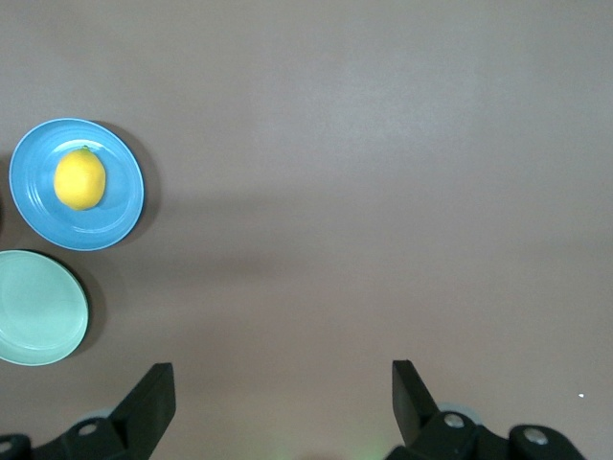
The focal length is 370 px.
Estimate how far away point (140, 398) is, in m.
0.12
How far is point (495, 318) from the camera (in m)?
0.62
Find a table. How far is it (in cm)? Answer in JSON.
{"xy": [283, 397], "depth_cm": 64.8}
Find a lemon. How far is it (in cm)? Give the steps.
Pixel: (79, 178)
Opposite edges: (67, 155), (92, 206)
Size in the image = √((92 - 67)² + (206 - 155)²) = 57 px
Physical size ≈ 7.8 cm
Distance = focal length · physical size / size in the image = 370 · 7.8 / 57 = 50.6 cm
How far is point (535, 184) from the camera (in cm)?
57.6
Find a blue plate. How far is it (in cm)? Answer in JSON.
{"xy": [120, 205], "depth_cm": 57.3}
